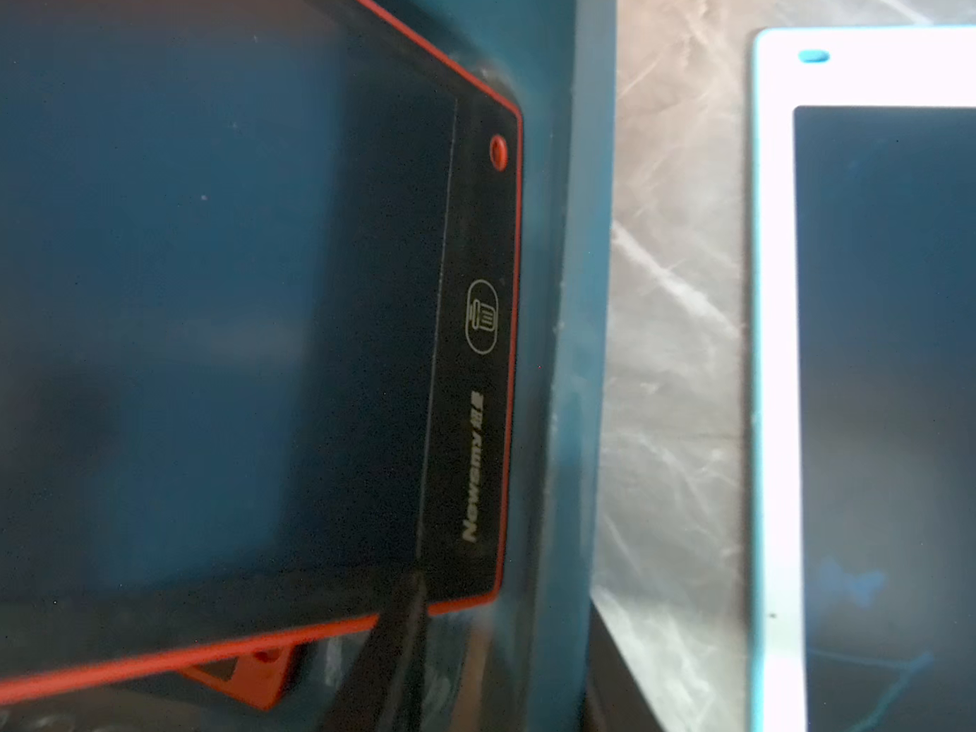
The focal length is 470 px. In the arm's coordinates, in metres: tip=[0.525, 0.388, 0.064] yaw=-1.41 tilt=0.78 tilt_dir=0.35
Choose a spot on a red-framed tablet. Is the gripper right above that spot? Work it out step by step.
Red-framed tablet: at (172, 202)
Spot straight below the gripper: (521, 561)
Error right in the image ≈ -0.066 m
Error up in the image ≈ 0.075 m
Image right, in the arm's axes = (cos(yaw), sin(yaw)) = (cos(-1.41), sin(-1.41)) = (0.160, -0.987)
Image up, in the arm's axes = (-sin(yaw), cos(yaw)) = (0.987, 0.160)
Move = error right · image right + error up · image up = -0.066 · (0.160, -0.987) + 0.075 · (0.987, 0.160) = (0.063, 0.077) m
Goal = tip + move = (0.525, 0.388) + (0.063, 0.077) = (0.588, 0.465) m
Distance to move = √(0.063² + 0.077²) = 0.099 m
Lined up (within 0.02 m)? 0.099 ≥ 0.02, so no
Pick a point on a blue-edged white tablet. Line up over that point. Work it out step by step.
Blue-edged white tablet: at (967, 161)
Spot straight below the gripper: (521, 561)
Error right in the image ≈ 0.138 m
Error up in the image ≈ 0.109 m
Image right, in the arm's axes = (cos(yaw), sin(yaw)) = (cos(-1.41), sin(-1.41)) = (0.160, -0.987)
Image up, in the arm's axes = (-sin(yaw), cos(yaw)) = (0.987, 0.160)
Move = error right · image right + error up · image up = 0.138 · (0.160, -0.987) + 0.109 · (0.987, 0.160) = (0.130, -0.119) m
Goal = tip + move = (0.525, 0.388) + (0.130, -0.119) = (0.655, 0.269) m
Distance to move = √(0.130² + (-0.119)²) = 0.176 m
Lined up before moving (within 0.02 m)? 0.176 ≥ 0.02, so no
